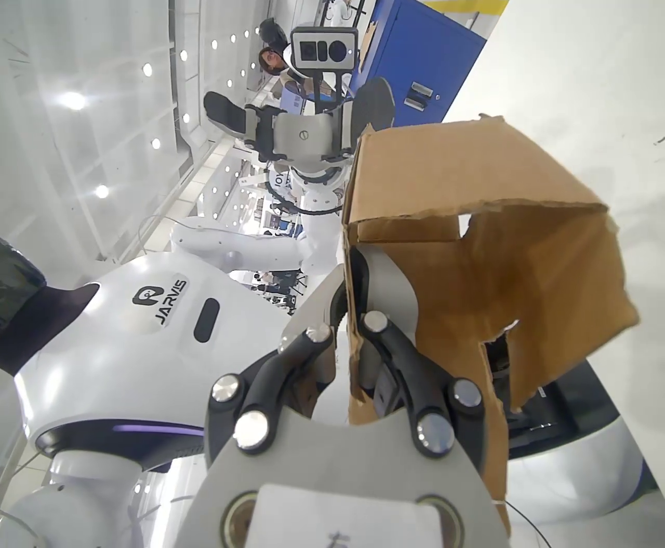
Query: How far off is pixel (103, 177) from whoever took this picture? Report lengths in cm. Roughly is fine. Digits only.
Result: 345
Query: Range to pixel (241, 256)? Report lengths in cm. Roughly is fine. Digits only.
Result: 53
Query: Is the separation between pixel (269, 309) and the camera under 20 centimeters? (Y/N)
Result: N.
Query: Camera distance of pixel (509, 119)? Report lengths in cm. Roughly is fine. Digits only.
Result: 45
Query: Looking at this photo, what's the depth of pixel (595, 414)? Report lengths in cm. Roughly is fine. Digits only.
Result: 50
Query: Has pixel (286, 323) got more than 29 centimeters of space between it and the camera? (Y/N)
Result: Y.
